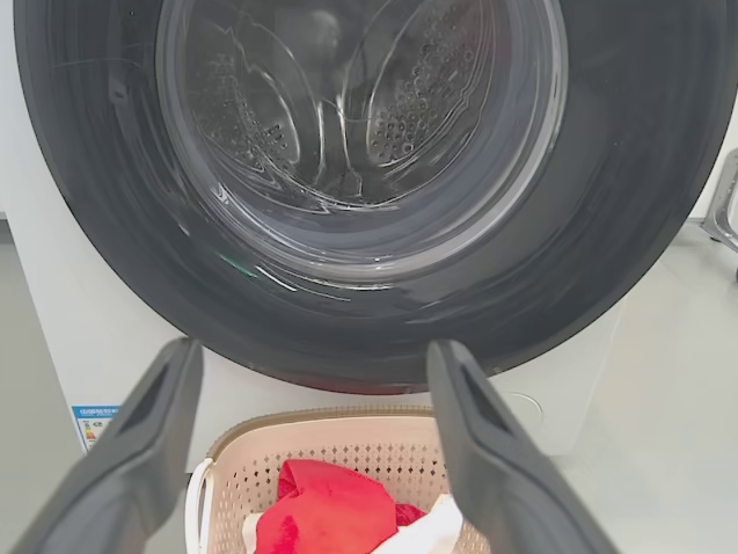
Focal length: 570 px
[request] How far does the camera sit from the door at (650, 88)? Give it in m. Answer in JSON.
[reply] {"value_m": 0.37}
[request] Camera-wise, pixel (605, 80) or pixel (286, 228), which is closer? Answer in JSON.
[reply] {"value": "pixel (605, 80)"}
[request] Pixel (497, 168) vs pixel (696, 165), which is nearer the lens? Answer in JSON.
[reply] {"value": "pixel (696, 165)"}
